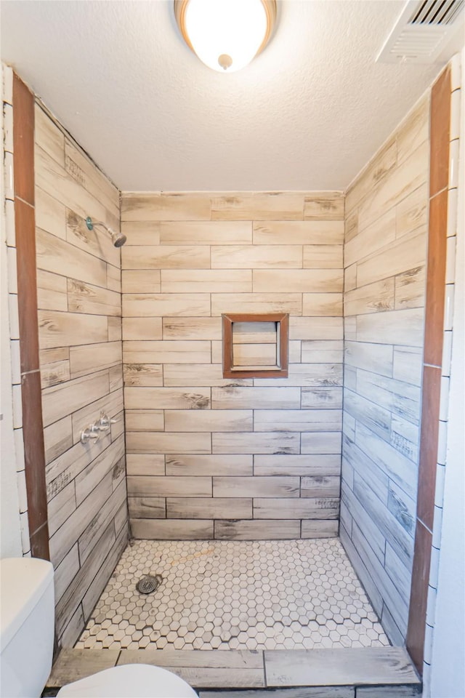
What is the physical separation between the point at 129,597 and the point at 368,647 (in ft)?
3.75

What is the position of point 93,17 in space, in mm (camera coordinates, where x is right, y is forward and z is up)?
(-381, 726, 909)

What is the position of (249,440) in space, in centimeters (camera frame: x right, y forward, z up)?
(11, 171, -59)

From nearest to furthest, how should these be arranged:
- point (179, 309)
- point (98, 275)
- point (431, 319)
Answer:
point (431, 319) < point (98, 275) < point (179, 309)

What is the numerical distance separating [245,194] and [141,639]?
7.72 feet

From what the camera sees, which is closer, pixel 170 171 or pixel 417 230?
pixel 417 230

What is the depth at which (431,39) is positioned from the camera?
2.57ft

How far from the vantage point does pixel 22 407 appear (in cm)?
91

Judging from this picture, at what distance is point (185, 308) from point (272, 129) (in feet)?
3.25

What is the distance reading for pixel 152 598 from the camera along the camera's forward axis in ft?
4.52

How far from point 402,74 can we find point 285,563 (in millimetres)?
2325

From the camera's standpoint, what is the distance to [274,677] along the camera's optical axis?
993mm

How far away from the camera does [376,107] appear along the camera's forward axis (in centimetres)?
104

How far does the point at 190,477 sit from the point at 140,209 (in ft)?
5.70

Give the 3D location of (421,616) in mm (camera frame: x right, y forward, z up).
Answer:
(693, 969, -981)

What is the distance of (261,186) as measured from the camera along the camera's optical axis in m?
1.59

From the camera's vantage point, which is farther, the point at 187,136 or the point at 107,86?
the point at 187,136

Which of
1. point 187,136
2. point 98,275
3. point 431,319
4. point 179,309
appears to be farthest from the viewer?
point 179,309

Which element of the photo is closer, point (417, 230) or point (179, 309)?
point (417, 230)

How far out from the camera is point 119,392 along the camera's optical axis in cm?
166

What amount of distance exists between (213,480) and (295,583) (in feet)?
2.25

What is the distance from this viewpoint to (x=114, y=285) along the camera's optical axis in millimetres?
1595

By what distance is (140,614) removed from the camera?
1.30 m
